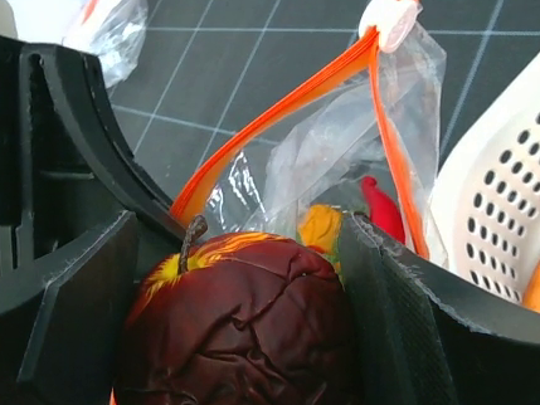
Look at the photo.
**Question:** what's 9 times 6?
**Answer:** 54

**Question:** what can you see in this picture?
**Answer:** a wrinkled dark red fruit between black gripper fingers, a clear bag with an orange zip edge, some small colorful items, and a white container with holes on a dark grid surface.

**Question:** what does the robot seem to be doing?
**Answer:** picking up or placing a fruit

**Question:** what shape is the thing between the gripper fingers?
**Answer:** roundish, like an apple

**Question:** Is the dark red toy apple seen at <239, 355> at less than 5 centimetres from the camera? Reply YES or NO.
**Answer:** NO.

